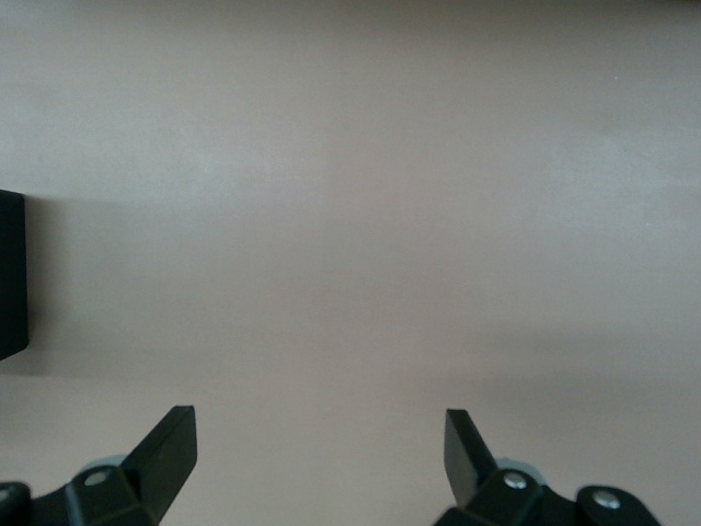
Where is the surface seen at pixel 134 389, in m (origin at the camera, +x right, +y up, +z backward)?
(-0.312, -0.178, -0.599)

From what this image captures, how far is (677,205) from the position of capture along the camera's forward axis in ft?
1.800

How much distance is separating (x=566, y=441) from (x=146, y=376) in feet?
1.948

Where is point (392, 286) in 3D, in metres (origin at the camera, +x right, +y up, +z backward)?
(0.053, -0.029, -0.573)

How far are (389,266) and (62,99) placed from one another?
499mm

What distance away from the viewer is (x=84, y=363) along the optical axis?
0.599 meters

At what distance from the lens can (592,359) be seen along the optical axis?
569 mm

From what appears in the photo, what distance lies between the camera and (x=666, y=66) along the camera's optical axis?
53.6cm

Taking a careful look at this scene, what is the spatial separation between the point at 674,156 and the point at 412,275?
1.220 feet

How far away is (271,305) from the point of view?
1.907 feet

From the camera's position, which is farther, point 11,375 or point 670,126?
point 11,375

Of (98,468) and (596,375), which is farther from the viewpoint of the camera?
(596,375)

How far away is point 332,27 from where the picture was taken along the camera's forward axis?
0.550 metres

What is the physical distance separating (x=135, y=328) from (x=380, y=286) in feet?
1.144

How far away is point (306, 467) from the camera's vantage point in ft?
1.959

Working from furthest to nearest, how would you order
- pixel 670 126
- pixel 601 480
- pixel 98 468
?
pixel 601 480 > pixel 670 126 > pixel 98 468

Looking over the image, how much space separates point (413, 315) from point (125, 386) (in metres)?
0.420

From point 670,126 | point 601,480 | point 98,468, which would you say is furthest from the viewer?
point 601,480

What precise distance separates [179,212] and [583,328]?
56.9 centimetres

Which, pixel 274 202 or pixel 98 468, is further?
pixel 274 202

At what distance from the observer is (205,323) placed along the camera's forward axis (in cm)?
58.7

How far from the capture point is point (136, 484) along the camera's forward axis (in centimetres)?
11.3

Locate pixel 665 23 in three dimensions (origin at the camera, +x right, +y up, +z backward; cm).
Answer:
(39.4, 30.5, -53.2)
